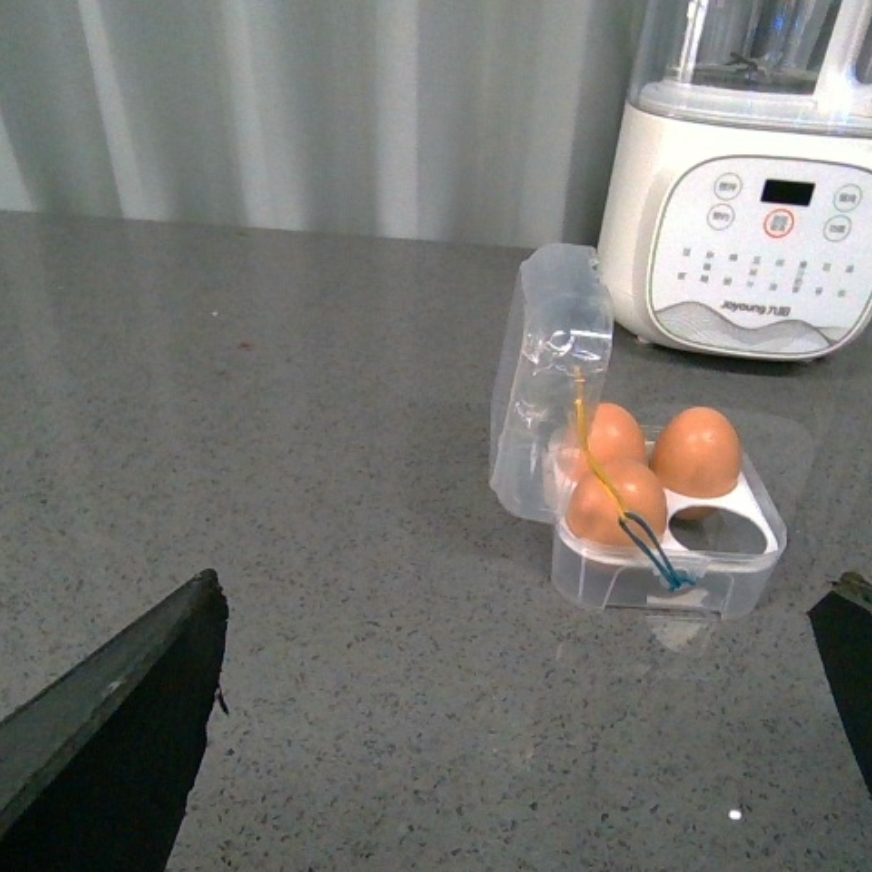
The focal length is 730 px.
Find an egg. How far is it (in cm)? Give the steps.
Pixel: (696, 458)
Endpoints: (695, 407), (695, 496)
Size in pixels = 496 - 407 = 89 px
Physical size ≈ 4.4 cm
Distance from the camera = focal length * physical size / size in pixels = 730 * 4.4 / 89 = 36.1 cm
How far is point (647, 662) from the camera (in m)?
0.293
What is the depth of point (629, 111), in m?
0.506
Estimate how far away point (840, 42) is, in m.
0.477
